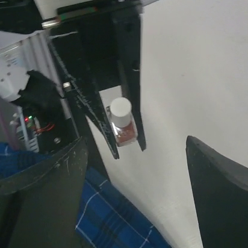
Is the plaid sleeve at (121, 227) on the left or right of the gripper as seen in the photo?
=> left
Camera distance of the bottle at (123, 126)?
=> 7.6 inches
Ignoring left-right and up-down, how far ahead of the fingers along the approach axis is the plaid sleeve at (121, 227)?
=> 1.3 inches
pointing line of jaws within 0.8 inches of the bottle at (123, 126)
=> no
